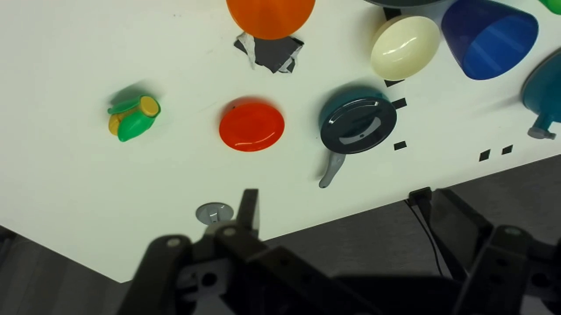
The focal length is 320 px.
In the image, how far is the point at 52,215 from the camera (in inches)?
22.74

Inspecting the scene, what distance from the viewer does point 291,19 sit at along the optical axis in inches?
11.28

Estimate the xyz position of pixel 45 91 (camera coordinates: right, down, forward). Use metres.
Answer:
(-0.289, -0.082, 0.395)

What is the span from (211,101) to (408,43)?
0.265 m

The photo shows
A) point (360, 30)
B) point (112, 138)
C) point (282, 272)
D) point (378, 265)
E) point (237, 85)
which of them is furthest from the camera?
point (378, 265)

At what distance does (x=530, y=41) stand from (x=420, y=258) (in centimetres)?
84.8

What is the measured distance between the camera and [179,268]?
0.321ft

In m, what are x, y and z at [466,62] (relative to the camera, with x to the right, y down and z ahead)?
(0.205, -0.107, 0.358)

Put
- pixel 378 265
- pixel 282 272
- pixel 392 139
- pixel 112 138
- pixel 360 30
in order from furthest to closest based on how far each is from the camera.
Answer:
pixel 378 265
pixel 392 139
pixel 112 138
pixel 360 30
pixel 282 272

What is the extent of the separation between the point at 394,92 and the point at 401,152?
0.147m

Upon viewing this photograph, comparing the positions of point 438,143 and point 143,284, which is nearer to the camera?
point 143,284

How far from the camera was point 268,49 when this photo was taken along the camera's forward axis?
1.271 feet

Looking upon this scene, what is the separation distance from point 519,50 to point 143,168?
0.525m

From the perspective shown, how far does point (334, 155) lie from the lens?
1.741 feet

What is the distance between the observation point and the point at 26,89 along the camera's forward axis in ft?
1.277

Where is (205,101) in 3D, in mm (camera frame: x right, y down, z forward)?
(-104, -77, 438)

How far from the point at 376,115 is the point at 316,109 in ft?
0.281

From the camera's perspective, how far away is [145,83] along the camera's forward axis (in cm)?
40.5

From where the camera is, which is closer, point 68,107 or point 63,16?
point 63,16

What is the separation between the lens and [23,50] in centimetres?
35.4

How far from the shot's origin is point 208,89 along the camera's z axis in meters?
0.423

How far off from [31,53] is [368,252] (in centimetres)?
103.6

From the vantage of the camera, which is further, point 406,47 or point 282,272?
point 406,47
